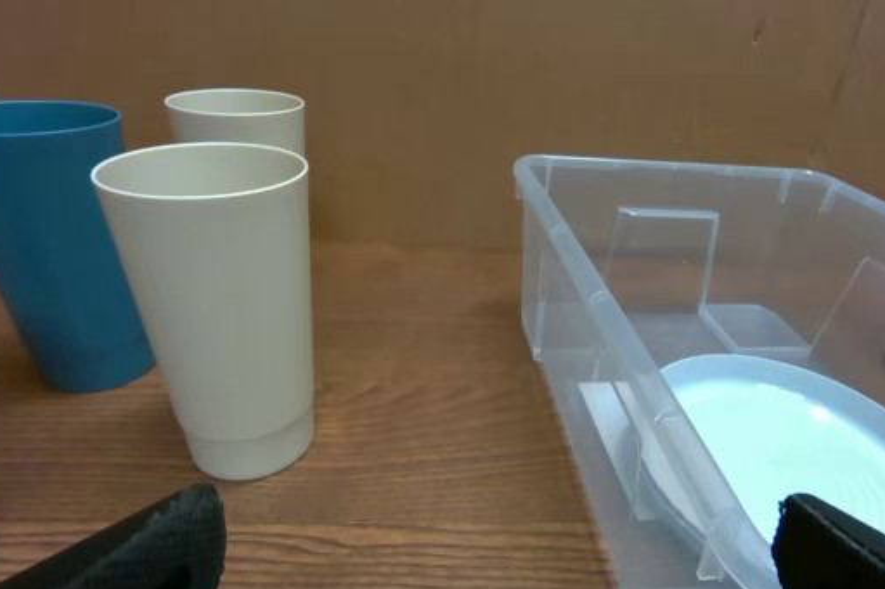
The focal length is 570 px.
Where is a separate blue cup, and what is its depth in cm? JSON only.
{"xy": [26, 146], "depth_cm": 27.8}
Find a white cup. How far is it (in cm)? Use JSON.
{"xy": [253, 120], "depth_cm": 36.0}
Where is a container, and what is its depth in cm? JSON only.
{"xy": [754, 262], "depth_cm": 50.6}
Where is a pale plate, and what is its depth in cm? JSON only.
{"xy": [801, 439], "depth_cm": 34.8}
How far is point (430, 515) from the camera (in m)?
0.302
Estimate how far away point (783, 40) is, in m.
0.529
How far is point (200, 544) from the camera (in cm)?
8.7
